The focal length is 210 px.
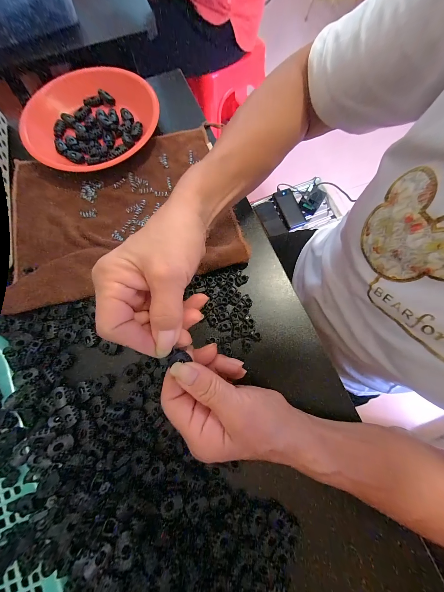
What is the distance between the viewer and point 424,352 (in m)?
0.196

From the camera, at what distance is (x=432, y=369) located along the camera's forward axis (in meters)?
0.190

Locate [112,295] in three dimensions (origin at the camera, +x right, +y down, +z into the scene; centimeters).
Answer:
(-7.3, -0.1, 14.0)

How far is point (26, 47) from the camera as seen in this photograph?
0.390 m

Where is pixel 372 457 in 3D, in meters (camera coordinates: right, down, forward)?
(0.128, 0.137, 0.178)

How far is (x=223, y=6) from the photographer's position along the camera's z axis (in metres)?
0.597

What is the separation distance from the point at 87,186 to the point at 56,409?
0.286 m

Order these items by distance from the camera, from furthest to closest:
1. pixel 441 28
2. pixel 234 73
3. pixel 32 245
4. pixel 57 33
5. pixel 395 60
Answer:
1. pixel 234 73
2. pixel 57 33
3. pixel 32 245
4. pixel 395 60
5. pixel 441 28

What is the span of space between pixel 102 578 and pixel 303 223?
877mm

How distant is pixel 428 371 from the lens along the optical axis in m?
0.194

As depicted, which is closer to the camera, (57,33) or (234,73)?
(57,33)

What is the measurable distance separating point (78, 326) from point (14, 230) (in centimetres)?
16.9

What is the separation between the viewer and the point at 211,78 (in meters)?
0.750

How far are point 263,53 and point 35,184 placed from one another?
960 millimetres

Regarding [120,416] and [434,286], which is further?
[120,416]

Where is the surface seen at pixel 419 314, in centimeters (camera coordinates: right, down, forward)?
(17.9, 1.7, 19.0)

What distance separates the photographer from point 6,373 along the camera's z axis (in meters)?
0.229

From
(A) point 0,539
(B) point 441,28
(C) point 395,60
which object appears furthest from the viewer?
(A) point 0,539

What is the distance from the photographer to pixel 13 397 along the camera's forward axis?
0.719 ft

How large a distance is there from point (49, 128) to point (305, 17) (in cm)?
240.8

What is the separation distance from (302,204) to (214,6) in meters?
0.603

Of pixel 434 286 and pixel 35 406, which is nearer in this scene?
pixel 434 286

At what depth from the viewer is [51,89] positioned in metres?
0.317
